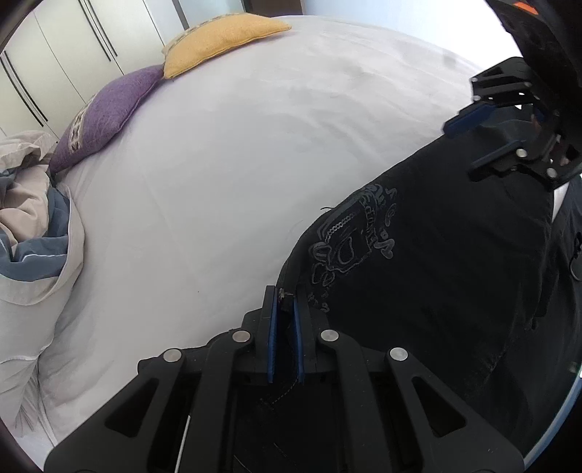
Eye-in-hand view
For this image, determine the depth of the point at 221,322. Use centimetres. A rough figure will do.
16 centimeters
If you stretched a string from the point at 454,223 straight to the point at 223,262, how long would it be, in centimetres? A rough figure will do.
20 centimeters
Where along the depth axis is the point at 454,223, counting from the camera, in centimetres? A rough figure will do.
15 centimeters
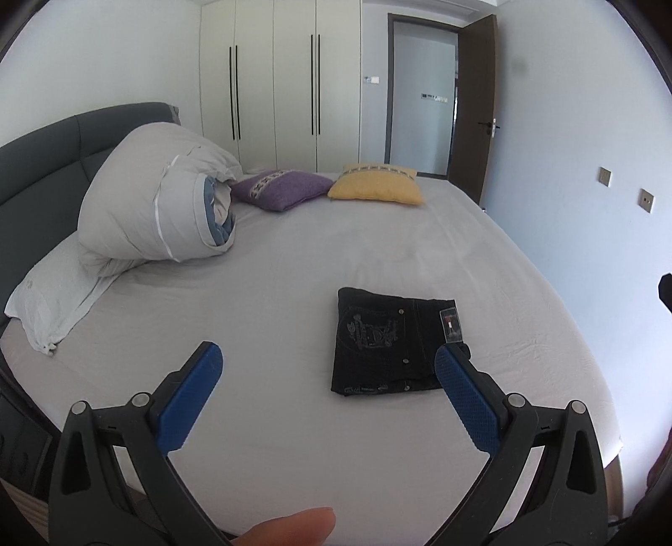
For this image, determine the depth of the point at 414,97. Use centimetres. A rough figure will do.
271 centimeters
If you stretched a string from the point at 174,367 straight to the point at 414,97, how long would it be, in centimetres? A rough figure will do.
366 centimeters
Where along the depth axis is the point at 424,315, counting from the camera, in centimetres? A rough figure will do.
52 centimeters
